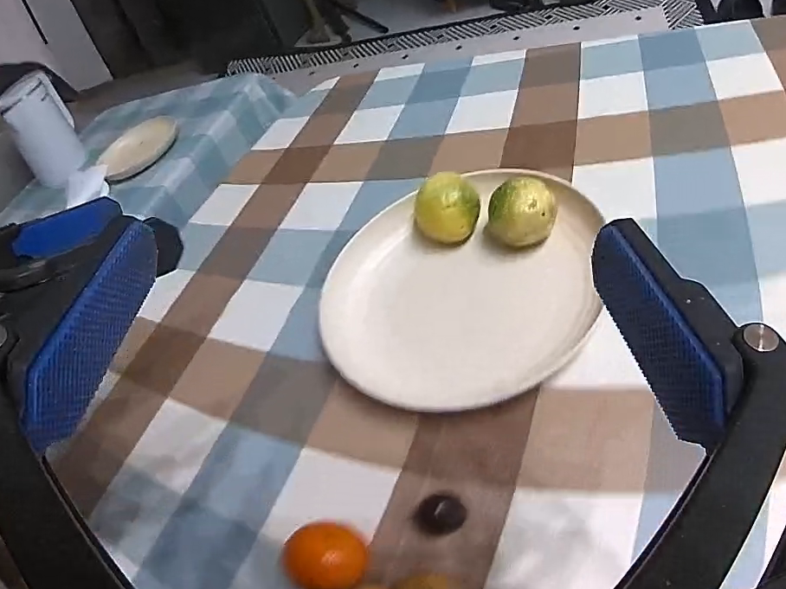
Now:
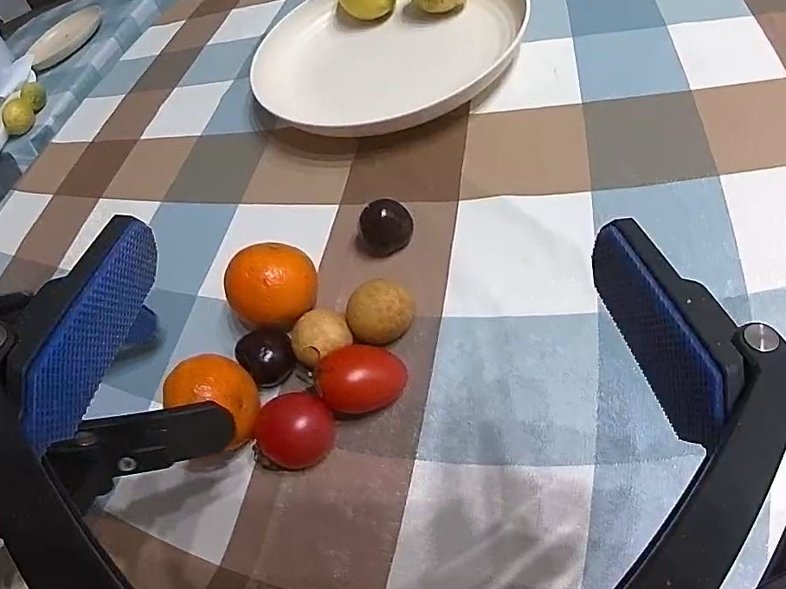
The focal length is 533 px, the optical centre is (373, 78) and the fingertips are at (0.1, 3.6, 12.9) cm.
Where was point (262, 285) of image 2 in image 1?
[318, 564]
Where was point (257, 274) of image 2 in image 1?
[314, 556]
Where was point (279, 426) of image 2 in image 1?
out of view
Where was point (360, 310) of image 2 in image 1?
out of view
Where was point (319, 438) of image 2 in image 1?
out of view
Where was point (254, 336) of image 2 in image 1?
out of view
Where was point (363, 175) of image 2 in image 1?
[427, 443]
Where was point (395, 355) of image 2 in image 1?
out of view
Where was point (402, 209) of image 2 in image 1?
[457, 504]
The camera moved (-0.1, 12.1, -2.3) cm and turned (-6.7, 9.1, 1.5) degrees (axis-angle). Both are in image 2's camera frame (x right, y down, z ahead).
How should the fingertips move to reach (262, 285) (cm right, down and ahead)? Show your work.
Same point in image 1: (318, 564)
Lens distortion: too large to triangulate
Estimated depth ≈ 20.9 cm
Right of the camera ≈ -4.7 cm
Down from the camera ≈ 8.7 cm
Offset = (right, down, depth) − fingertips = (-4.7, 8.7, 20.9) − (0.1, 3.6, 12.9) = (-4.8, 5.1, 8.0) cm
Is that point where the fingertips would close? no
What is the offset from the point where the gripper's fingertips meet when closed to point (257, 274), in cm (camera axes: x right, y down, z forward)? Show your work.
Same point in image 1: (314, 556)
Lens distortion: too large to triangulate
Estimated depth ≈ 21.3 cm
Right of the camera ≈ -5.0 cm
Down from the camera ≈ 8.4 cm
Offset = (right, down, depth) − fingertips = (-5.0, 8.4, 21.3) − (0.1, 3.6, 12.9) = (-5.1, 4.8, 8.4) cm
Is that point where the fingertips would close? no
